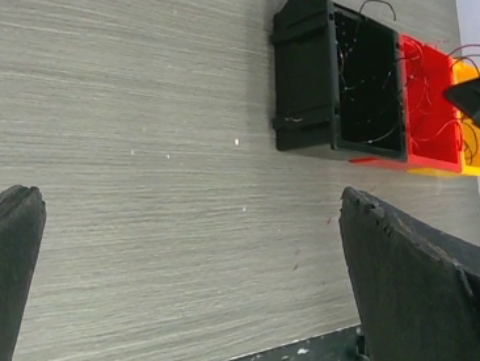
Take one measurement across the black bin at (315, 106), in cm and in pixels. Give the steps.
Actual size ≈ 13.2 cm
Edges: (276, 71), (401, 70)
Apparent size = √((401 - 276)² + (71 - 70)²) = 125 px
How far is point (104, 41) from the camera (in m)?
0.40
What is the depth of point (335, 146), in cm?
44.6
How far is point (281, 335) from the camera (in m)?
0.48
